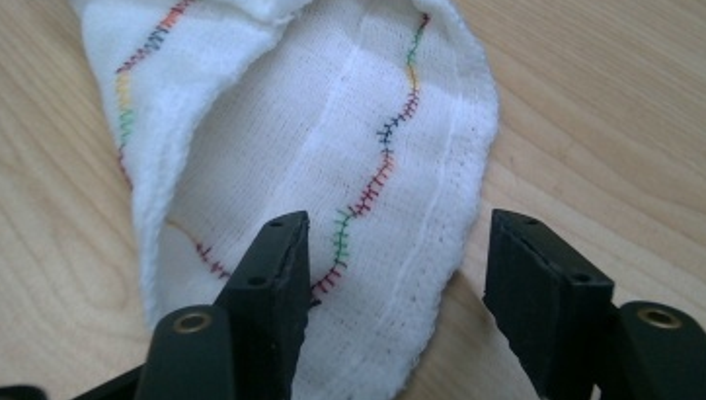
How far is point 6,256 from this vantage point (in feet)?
0.367

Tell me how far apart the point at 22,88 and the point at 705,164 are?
0.221 m

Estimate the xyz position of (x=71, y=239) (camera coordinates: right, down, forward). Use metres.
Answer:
(-0.076, 0.011, 0.115)

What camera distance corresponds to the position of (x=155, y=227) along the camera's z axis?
0.299 feet

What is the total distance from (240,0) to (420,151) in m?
0.068

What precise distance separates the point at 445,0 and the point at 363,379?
11.9 cm

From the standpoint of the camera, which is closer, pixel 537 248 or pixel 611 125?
pixel 537 248

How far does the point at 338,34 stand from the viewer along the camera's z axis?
0.445ft

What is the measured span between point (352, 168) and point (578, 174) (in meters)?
0.075

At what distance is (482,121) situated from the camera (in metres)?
0.117

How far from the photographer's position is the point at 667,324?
6.1 cm

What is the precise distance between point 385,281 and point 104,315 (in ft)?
0.234

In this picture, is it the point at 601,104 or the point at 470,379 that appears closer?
the point at 470,379

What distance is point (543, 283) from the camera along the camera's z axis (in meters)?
0.071

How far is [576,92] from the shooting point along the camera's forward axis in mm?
146

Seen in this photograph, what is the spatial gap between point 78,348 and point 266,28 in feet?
0.317

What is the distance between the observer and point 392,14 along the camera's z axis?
0.470 ft

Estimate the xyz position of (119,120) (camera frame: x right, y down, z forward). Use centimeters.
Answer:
(-5.7, -2.0, 10.5)

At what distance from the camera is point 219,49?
113 mm

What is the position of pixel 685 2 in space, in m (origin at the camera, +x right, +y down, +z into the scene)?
(0.136, -0.081, 0.171)

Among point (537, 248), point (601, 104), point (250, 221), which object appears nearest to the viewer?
point (537, 248)

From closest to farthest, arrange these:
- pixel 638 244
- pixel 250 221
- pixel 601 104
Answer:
pixel 250 221
pixel 638 244
pixel 601 104
